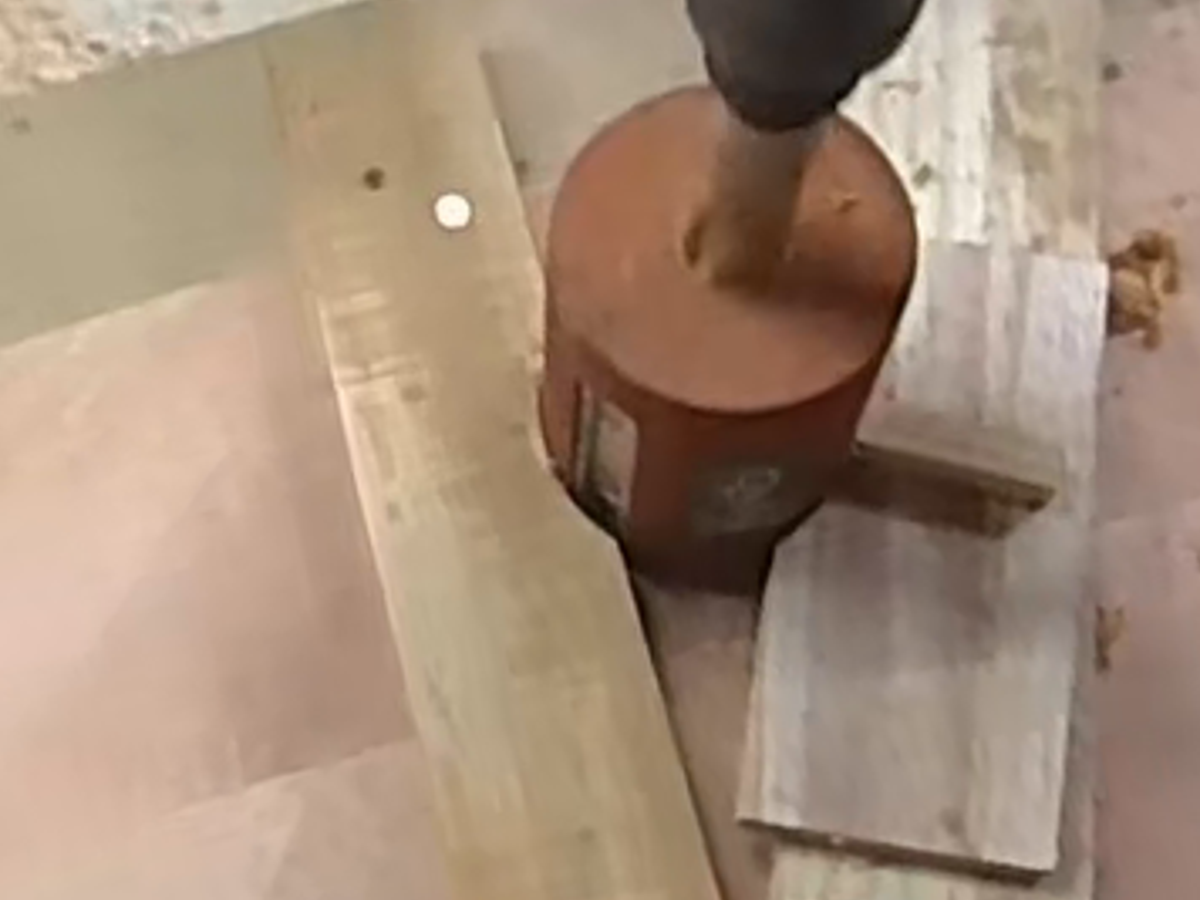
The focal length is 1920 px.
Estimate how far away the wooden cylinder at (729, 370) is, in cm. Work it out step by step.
Edge pixels: (712, 92), (712, 592)
Physical span ≈ 11.7 cm
Span in the image = 592 - 92 = 500 px
Distance from the camera = focal length * physical span / span in the image = 1920 * 11.7 / 500 = 44.9 cm
